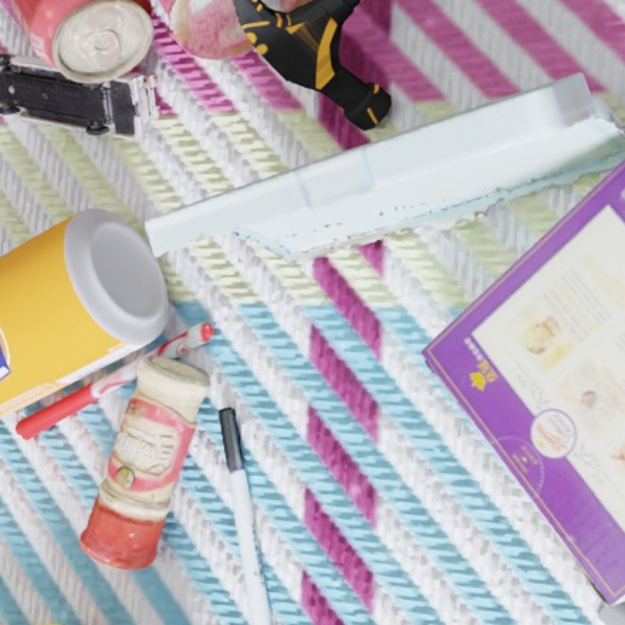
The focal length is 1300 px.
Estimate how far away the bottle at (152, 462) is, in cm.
69.0
